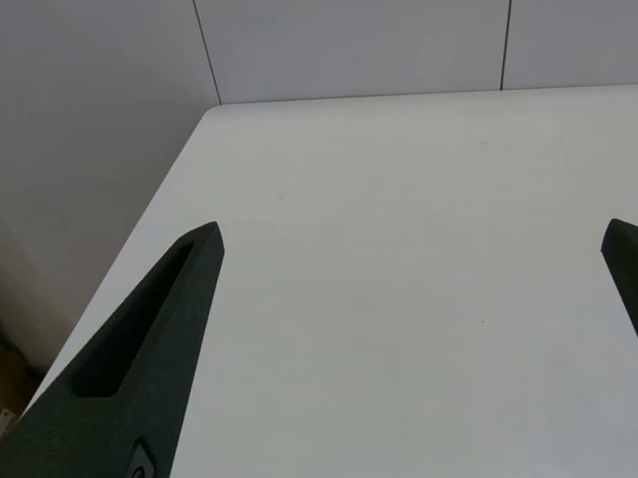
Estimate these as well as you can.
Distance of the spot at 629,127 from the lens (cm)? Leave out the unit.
57.4
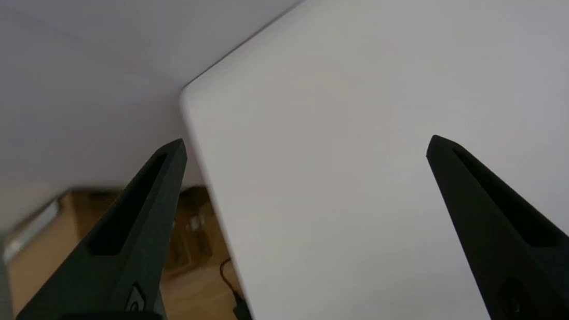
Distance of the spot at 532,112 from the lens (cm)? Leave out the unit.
41.0
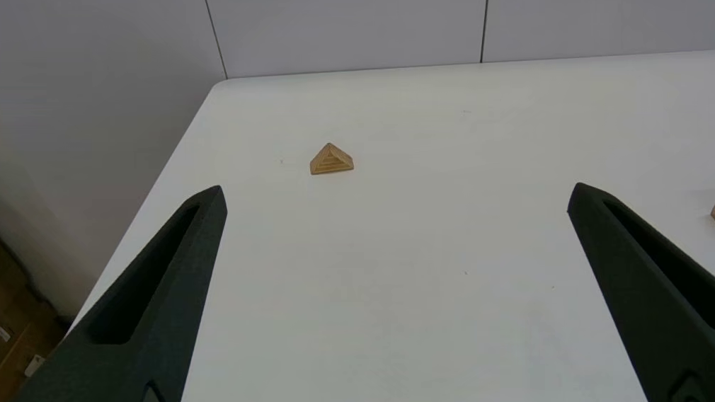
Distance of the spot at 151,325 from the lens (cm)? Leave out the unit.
7.6
